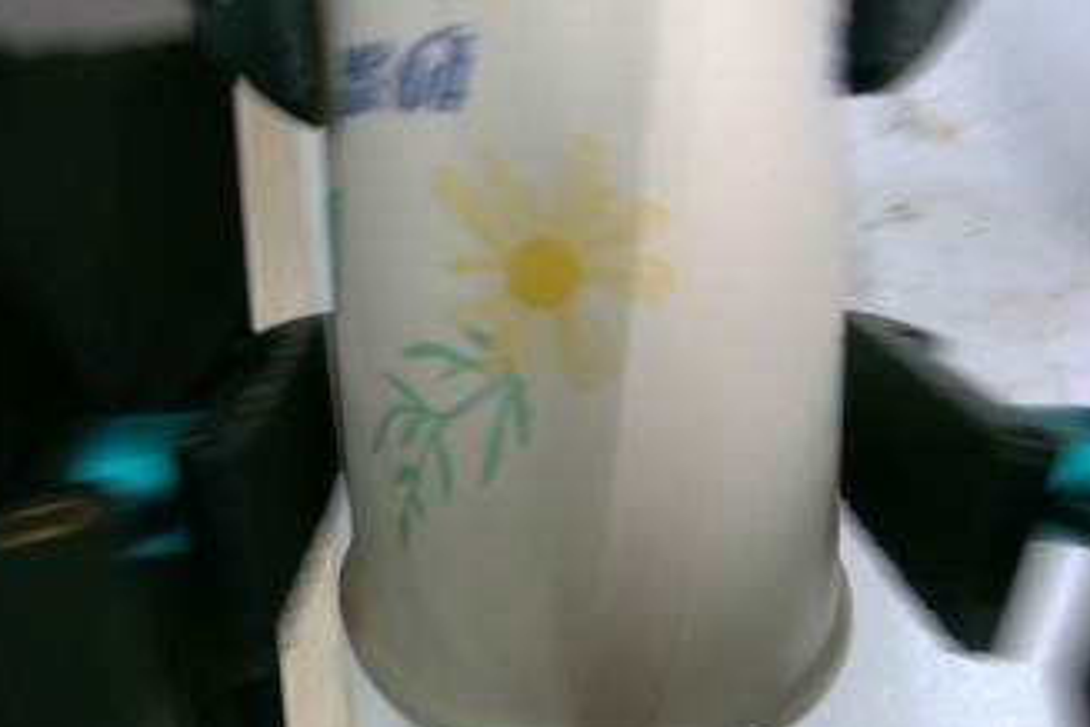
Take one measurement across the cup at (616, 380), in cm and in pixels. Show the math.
True span ≈ 6.1 cm
Edge pixels: (338, 388), (838, 374)
Span in the image = √((838 - 338)² + (388 - 374)²) = 500 px
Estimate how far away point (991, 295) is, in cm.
19.7
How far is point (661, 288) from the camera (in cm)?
7.6
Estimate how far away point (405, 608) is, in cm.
8.9
